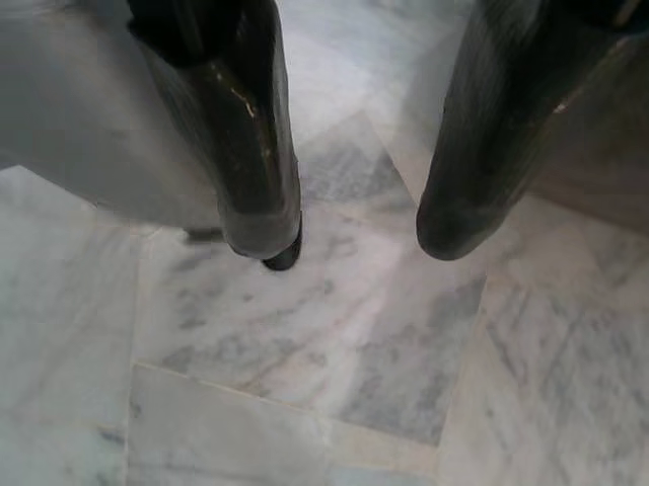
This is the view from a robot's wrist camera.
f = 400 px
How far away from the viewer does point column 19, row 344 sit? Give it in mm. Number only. 622
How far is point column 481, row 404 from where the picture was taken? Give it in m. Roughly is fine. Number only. 0.62
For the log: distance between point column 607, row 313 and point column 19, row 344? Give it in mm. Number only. 937
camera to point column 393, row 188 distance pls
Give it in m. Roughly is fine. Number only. 0.63
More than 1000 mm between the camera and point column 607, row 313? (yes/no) No.
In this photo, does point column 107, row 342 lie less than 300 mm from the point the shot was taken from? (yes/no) No.
